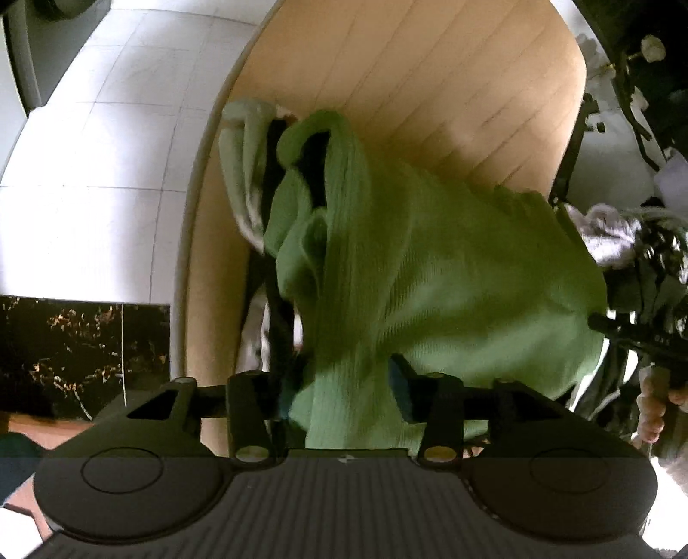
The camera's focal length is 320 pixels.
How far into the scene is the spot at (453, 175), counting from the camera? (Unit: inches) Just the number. 13.2
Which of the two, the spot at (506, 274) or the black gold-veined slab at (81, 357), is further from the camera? black gold-veined slab at (81, 357)
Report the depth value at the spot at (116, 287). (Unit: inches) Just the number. 22.7
